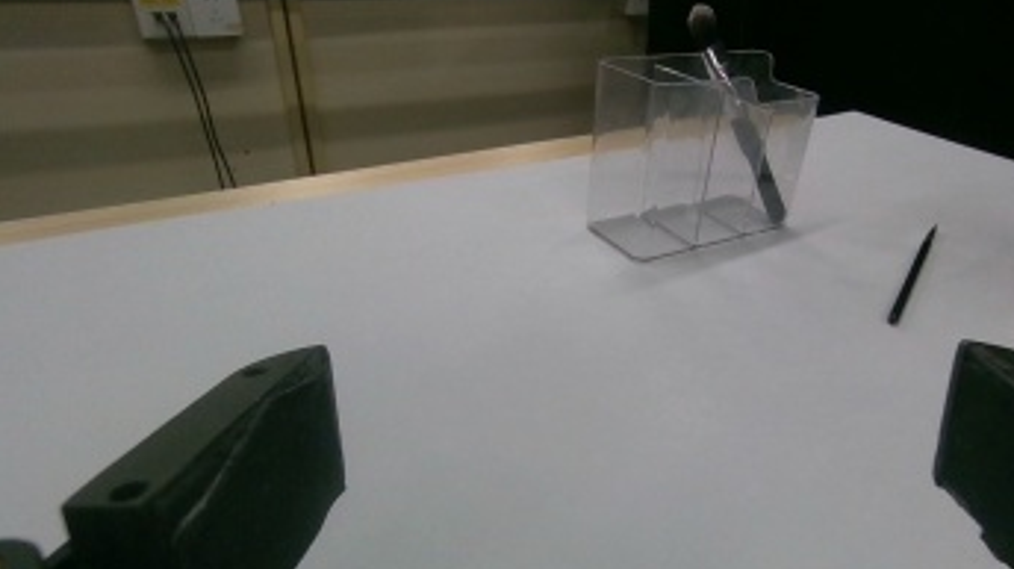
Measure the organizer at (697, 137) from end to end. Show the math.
Real span: about 13.1 cm
Opposite edges: (593, 154), (803, 154)
Apparent span = 803 - 593 = 210 px
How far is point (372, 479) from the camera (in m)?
0.222
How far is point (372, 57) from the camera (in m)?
1.403
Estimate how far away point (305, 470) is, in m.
0.082
